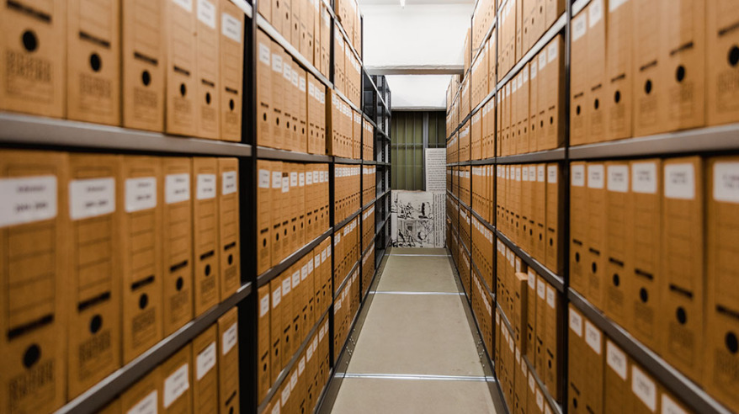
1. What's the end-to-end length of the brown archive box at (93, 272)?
Looks like 37.1 cm.
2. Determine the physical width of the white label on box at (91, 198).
Approximately 7.6 cm.
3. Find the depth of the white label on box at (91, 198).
Close to 76.9 cm.
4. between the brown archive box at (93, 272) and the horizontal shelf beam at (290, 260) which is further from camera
That's the horizontal shelf beam.
